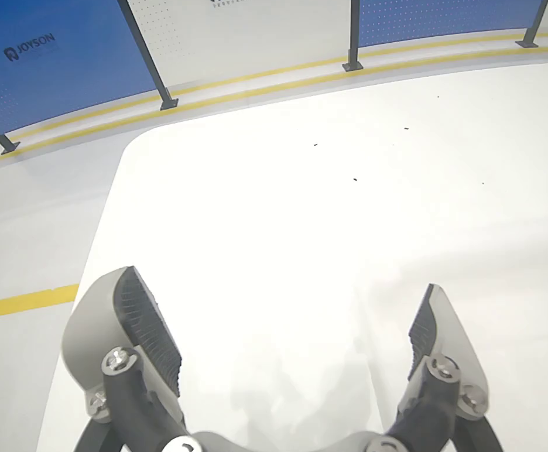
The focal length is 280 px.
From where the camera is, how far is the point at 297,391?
15.1 centimetres

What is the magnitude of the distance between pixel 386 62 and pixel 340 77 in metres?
0.41

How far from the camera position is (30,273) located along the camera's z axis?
1.37 metres

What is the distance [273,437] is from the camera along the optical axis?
13.6 centimetres

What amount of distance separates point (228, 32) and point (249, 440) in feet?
8.08

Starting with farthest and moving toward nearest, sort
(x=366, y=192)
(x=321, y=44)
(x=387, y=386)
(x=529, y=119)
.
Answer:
1. (x=321, y=44)
2. (x=529, y=119)
3. (x=366, y=192)
4. (x=387, y=386)

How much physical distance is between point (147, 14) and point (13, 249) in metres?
1.66

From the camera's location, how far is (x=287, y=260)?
0.758 ft

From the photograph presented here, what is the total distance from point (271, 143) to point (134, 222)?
0.18 metres

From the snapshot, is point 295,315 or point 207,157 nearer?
point 295,315

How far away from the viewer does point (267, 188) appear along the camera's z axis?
11.81 inches

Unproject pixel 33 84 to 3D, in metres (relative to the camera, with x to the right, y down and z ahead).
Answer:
(-1.779, -1.051, 2.161)

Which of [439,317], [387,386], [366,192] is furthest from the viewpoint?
[366,192]

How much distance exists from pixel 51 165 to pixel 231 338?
2.48 meters

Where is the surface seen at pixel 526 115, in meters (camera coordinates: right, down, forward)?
(0.294, -0.132, 0.321)

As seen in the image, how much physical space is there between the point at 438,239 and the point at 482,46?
112.71 inches

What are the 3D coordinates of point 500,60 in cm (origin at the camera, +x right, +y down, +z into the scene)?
(165.0, -122.3, 205.2)

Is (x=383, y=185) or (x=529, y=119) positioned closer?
(x=383, y=185)

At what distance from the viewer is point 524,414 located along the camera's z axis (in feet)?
0.40

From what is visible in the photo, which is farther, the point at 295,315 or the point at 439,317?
the point at 295,315

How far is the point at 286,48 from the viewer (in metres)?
2.23

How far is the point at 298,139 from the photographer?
1.150 feet

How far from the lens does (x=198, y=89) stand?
2400mm
